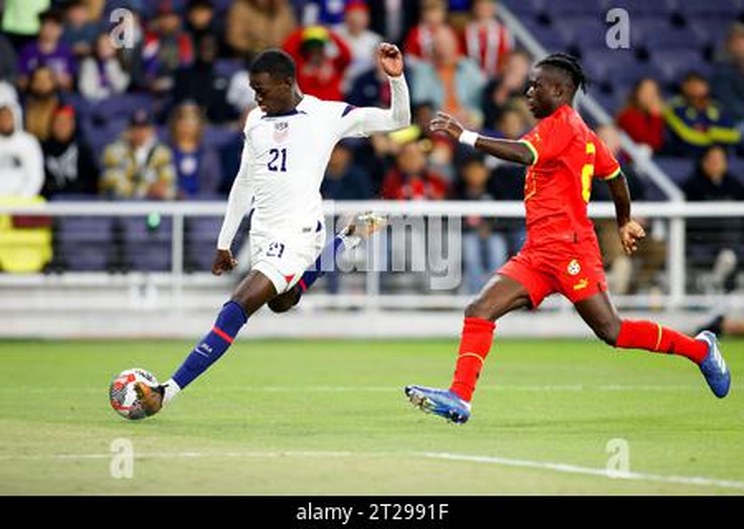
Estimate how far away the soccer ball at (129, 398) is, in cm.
1160.2
